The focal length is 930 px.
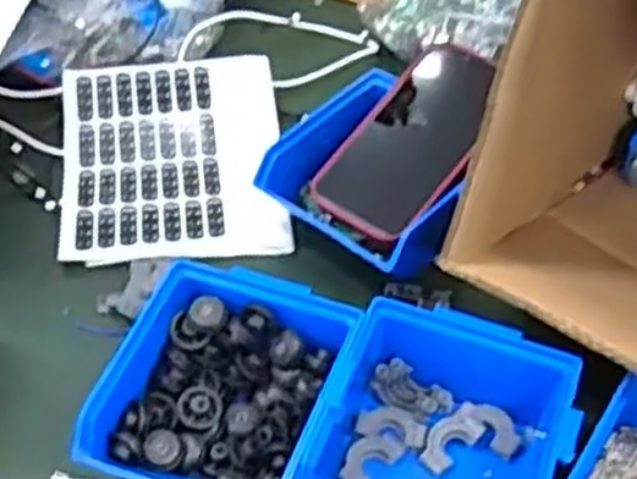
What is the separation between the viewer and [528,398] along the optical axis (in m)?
0.528

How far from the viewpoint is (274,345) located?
52.7 centimetres

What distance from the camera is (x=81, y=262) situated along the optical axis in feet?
2.026

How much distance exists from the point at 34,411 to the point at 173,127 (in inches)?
9.91

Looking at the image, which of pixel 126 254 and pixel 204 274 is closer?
pixel 204 274

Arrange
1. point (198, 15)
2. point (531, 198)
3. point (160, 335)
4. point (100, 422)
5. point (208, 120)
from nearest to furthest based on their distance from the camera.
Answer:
1. point (100, 422)
2. point (160, 335)
3. point (531, 198)
4. point (208, 120)
5. point (198, 15)

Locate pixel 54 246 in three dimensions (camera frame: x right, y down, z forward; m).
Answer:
(-0.182, 0.005, 0.630)

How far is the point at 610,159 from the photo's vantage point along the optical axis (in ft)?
2.158

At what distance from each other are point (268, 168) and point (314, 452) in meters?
0.224

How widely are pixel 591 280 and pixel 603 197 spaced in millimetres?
104

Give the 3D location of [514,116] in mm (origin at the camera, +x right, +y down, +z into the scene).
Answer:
(100, -63, 490)

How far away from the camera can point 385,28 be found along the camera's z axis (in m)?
0.781

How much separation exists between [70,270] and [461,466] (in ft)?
0.943

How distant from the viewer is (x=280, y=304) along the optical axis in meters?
0.526

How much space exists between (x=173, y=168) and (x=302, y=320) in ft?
0.695

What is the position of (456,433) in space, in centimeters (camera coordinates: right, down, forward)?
(7.7, 10.9, 51.9)

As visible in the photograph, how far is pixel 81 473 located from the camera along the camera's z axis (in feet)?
1.679

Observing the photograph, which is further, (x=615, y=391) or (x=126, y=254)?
(x=126, y=254)

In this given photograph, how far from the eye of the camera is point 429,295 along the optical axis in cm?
60.2

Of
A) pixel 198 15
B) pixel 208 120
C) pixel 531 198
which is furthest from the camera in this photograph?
pixel 198 15

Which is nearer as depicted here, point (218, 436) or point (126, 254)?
point (218, 436)

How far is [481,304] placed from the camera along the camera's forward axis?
602 millimetres

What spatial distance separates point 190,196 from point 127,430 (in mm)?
223
